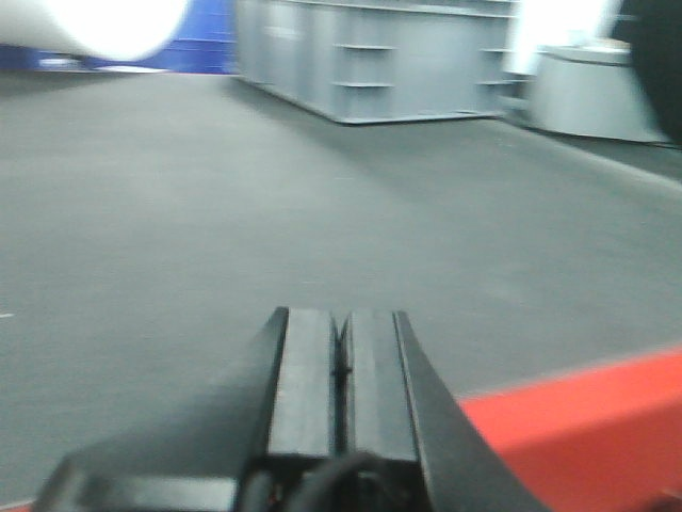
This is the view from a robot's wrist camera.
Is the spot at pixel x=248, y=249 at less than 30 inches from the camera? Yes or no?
Yes
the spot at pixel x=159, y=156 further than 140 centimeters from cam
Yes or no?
No
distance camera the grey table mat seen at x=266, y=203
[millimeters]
558 millimeters
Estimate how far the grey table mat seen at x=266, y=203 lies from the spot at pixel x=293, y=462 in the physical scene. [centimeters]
49.6 centimeters
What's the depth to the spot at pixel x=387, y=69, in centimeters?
91.4 centimeters
